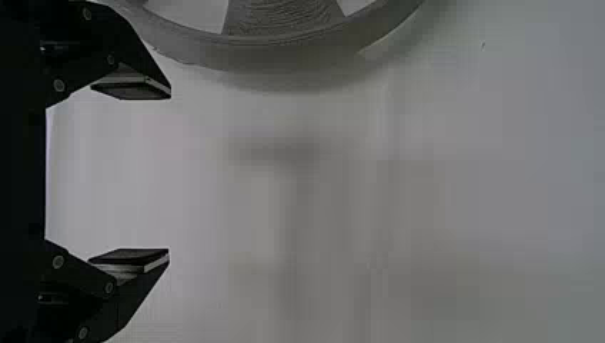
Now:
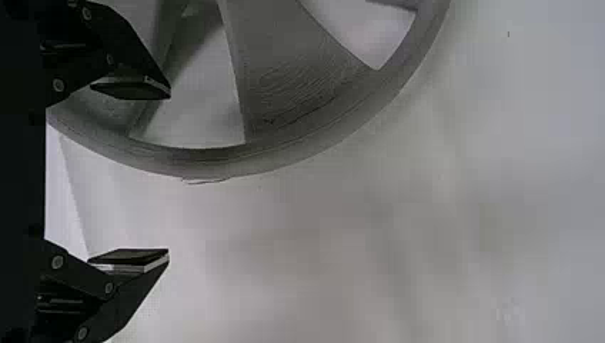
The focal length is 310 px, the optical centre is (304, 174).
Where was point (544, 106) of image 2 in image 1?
[490, 115]
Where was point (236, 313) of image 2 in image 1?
[157, 183]
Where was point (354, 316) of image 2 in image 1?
[251, 225]
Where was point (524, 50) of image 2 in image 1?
[494, 61]
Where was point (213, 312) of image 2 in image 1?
[139, 175]
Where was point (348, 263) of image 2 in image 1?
[265, 180]
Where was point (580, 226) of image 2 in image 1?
[473, 228]
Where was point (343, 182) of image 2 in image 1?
[289, 110]
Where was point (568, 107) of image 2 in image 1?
[510, 125]
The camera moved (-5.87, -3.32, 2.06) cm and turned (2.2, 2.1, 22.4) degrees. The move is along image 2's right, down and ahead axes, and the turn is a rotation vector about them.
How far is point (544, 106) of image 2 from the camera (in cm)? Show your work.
Same point in image 1: (490, 115)
Lens distortion: small
Corrected for the turn = (490, 115) rotated by (-2.2, -2.1, -22.4) degrees = (440, 66)
Parallax in x = 440 − 544 = -104 px
Pixels from centre = 440 − 304 = 136 px
Depth = (focal length × move right − pixels from centre × move ahead) / parallax = (310 × (-5.87) − 136 × 2.06) / (-104) = (-1819.7 − 280.16) / (-104) = -2099.86 / (-104) = 20.2 cm
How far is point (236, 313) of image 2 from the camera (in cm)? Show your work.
Same point in image 1: (157, 183)
Lens distortion: small
Corrected for the turn = (157, 183) rotated by (-2.2, -2.1, -22.4) degrees = (160, 254)
Parallax in x = 160 − 236 = -76 px
Pixels from centre = 160 − 304 = -144 px
Depth = (focal length × move right − pixels from centre × move ahead) / parallax = (310 × (-5.87) − (-144) × 2.06) / (-76) = (-1819.7 − (-296.64)) / (-76) = -1523.06 / (-76) = 20.0 cm
